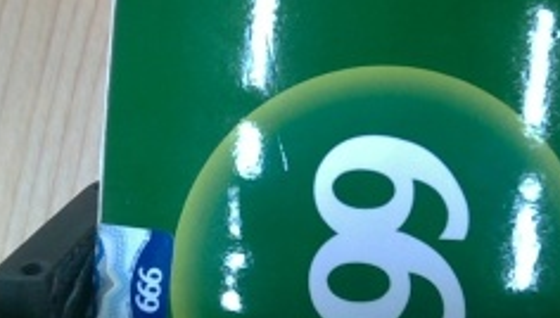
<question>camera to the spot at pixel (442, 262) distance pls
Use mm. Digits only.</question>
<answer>69</answer>
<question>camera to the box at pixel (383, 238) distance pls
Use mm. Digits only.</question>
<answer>69</answer>
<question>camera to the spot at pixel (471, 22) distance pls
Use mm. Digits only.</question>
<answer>70</answer>
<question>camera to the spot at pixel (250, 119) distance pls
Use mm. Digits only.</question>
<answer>71</answer>
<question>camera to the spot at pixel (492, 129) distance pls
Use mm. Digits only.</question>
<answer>69</answer>
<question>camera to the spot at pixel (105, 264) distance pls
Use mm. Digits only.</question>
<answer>73</answer>
